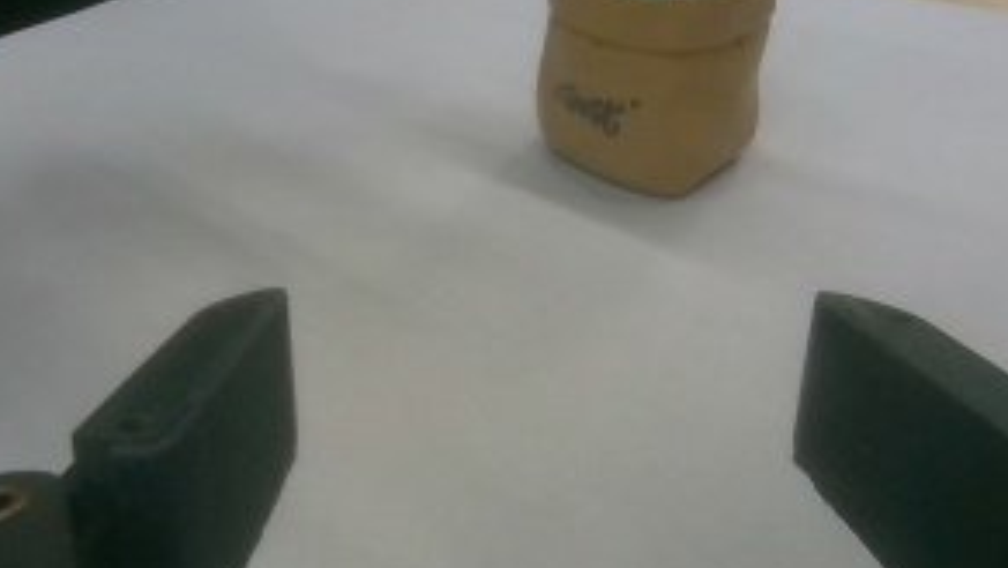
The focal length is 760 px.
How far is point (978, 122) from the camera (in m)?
0.31
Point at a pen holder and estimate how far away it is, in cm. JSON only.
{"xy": [652, 57], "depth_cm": 24.8}
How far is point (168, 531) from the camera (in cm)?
6.7
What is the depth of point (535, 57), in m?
0.39
